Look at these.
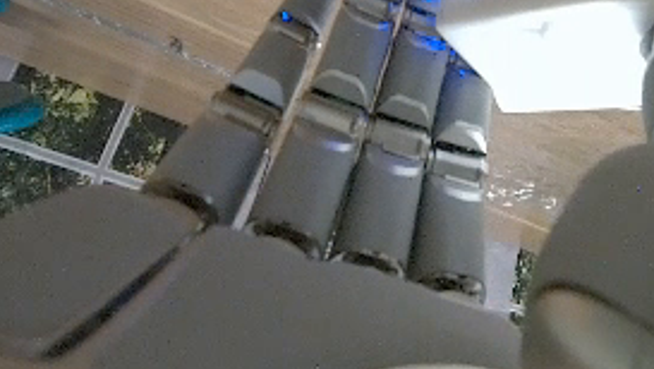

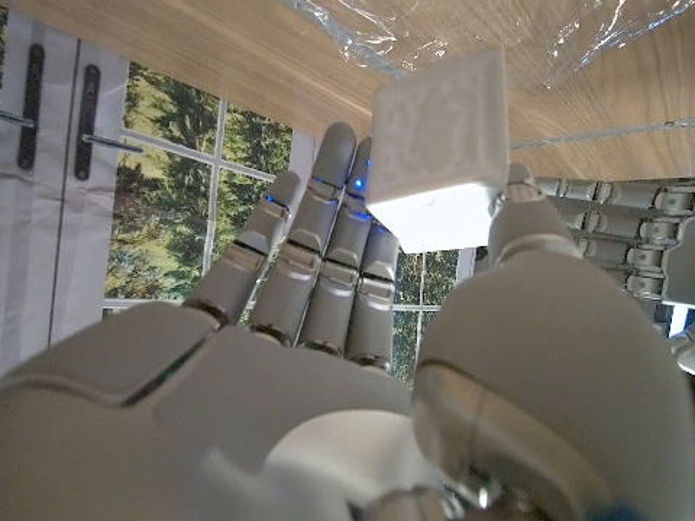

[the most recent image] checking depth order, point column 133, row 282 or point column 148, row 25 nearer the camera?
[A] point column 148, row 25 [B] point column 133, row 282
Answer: A
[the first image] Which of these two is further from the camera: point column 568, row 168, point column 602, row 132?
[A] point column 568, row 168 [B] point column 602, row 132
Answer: A
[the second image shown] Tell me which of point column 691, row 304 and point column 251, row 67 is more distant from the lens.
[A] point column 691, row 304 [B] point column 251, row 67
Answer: B
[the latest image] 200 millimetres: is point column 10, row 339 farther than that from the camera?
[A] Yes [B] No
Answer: A
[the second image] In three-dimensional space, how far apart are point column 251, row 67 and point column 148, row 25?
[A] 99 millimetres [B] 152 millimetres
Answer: A
